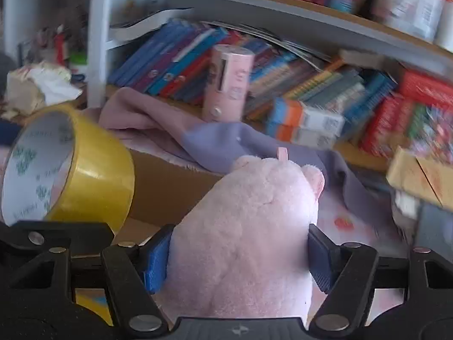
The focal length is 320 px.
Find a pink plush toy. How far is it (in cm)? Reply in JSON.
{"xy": [238, 253], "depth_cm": 10.9}
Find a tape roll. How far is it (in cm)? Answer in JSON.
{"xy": [60, 152], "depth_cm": 18.3}
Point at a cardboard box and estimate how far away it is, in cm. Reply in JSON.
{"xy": [432, 181], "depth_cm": 49.5}
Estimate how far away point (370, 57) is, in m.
0.659
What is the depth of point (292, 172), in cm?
14.0
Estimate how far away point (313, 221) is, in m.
0.129
